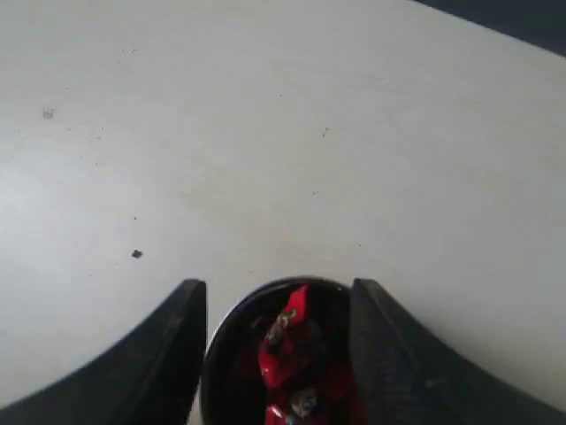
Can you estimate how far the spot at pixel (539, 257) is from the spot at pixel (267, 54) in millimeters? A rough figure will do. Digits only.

180

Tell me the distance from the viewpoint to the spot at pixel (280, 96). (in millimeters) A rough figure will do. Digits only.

251

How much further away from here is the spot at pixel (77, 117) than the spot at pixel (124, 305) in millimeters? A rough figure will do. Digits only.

40

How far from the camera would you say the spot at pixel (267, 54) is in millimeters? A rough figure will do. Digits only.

261

